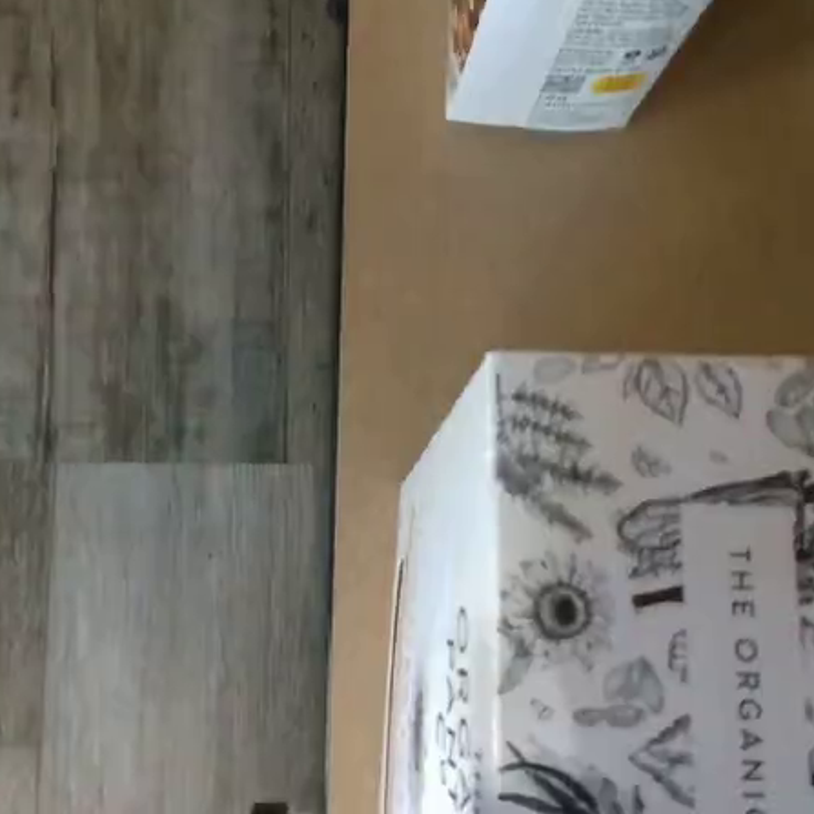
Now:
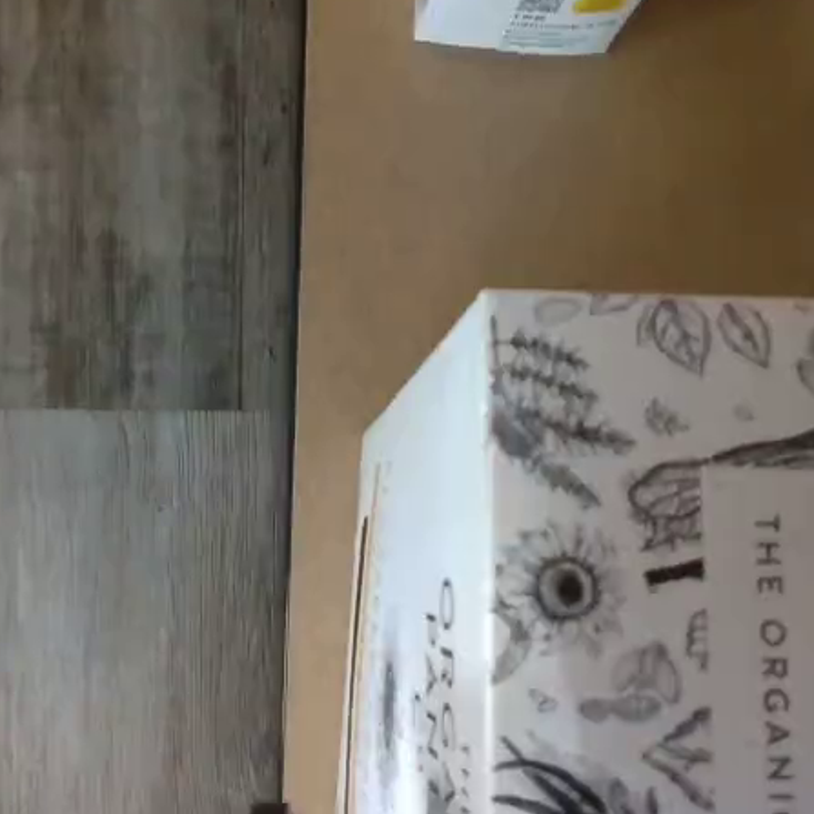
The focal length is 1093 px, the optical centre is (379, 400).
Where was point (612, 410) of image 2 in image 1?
[602, 455]
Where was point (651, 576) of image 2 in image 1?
[637, 600]
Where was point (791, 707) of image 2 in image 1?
[762, 715]
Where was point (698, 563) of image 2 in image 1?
[678, 589]
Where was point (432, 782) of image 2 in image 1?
[452, 791]
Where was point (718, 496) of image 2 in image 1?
[696, 530]
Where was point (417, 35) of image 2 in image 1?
[449, 115]
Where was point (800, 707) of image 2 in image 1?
[769, 716]
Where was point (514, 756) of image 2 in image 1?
[517, 759]
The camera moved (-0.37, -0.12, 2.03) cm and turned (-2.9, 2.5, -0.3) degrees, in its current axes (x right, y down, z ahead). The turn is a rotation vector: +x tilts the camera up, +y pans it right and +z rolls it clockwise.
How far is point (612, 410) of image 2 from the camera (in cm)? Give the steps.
In image 1: (602, 455)
Lens distortion: small
With the camera's turn undone = (602, 455) rotated by (2.9, -2.5, 0.3) degrees = (552, 400)
Disparity in x = 552 − 612 = -60 px
Pixels from centre = 552 − 379 = 173 px
Depth = (focal length × move right − pixels from centre × move ahead) ÷ disparity = (1093 × (-0.37) − 173 × 2.03) ÷ (-60) = (-404.41 − 351.19) ÷ (-60) = -755.6 ÷ (-60) = 12.6 cm
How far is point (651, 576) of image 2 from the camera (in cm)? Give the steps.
In image 1: (637, 600)
Lens distortion: small
With the camera's turn undone = (637, 600) rotated by (2.9, -2.5, 0.3) degrees = (584, 543)
Disparity in x = 584 − 651 = -67 px
Pixels from centre = 584 − 379 = 205 px
Depth = (focal length × move right − pixels from centre × move ahead) ÷ disparity = (1093 × (-0.37) − 205 × 2.03) ÷ (-67) = (-404.41 − 416.15) ÷ (-67) = -820.56 ÷ (-67) = 12.2 cm
